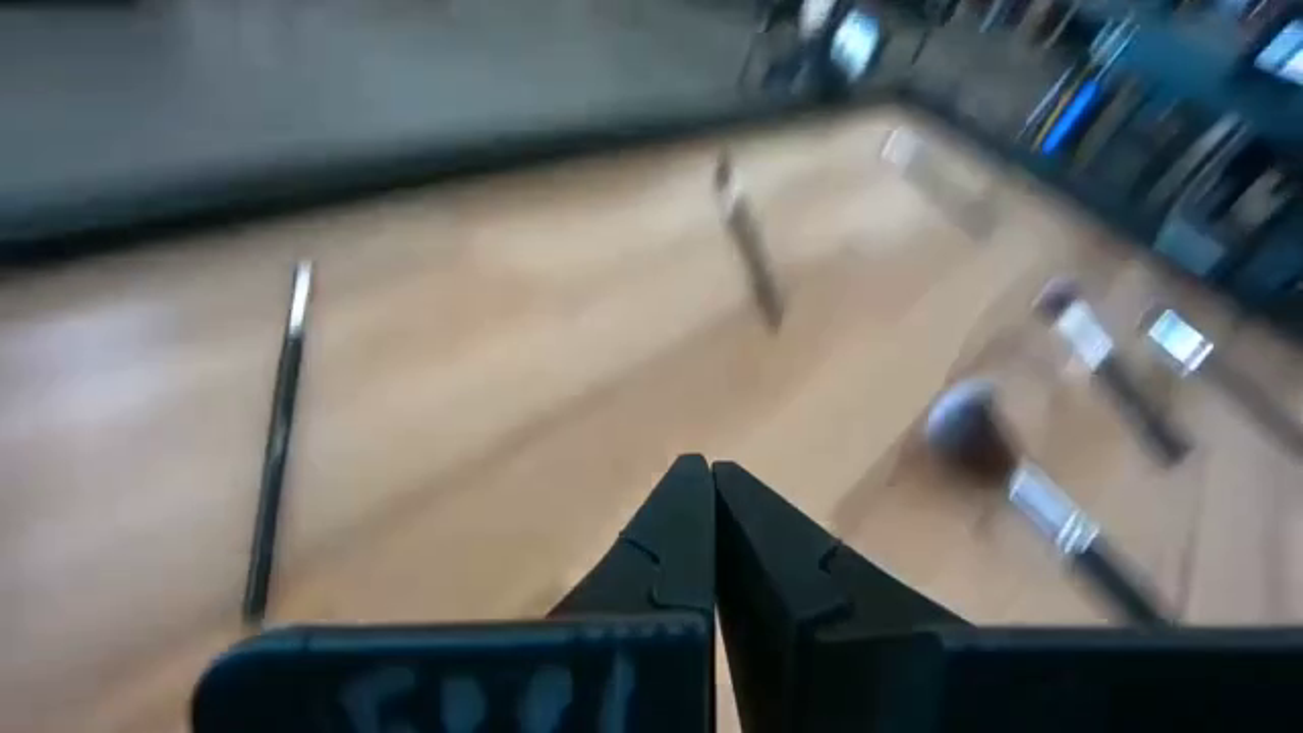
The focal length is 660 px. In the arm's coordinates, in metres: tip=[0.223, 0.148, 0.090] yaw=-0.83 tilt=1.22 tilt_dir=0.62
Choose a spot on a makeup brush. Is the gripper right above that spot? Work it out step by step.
Makeup brush: at (1061, 306)
Where the gripper would land: (589, 701)
Offset right in the picture ≈ 0.264 m
Offset up in the picture ≈ 0.249 m
Picture right, in the arm's axes = (cos(yaw), sin(yaw)) = (cos(-0.83), sin(-0.83)) = (0.675, -0.738)
Picture up, in the arm's axes = (-sin(yaw), cos(yaw)) = (0.738, 0.675)
Move = offset right * picture right + offset up * picture up = 0.264 * (0.675, -0.738) + 0.249 * (0.738, 0.675) = (0.362, -0.027) m
New position = tip + move = (0.223, 0.148) + (0.362, -0.027) = (0.585, 0.121) m
Distance to move = sqrt(0.362^2 + (-0.027)^2) = 0.363 m
Lined up (within 0.02 m)? 0.363 >= 0.02, so no
